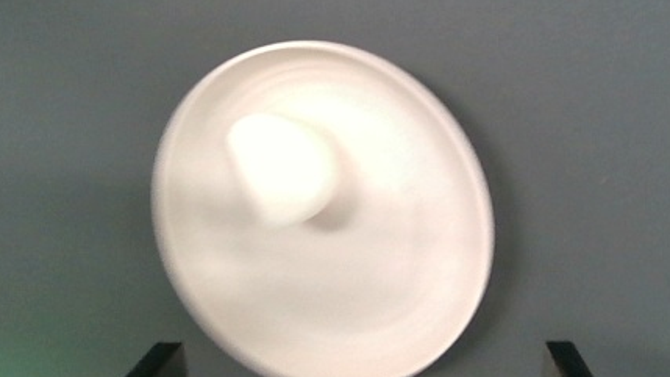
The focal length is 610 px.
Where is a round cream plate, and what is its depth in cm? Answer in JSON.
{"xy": [324, 213], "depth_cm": 35.3}
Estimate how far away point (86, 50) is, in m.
0.383
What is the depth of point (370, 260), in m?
0.349
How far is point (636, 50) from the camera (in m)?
0.296
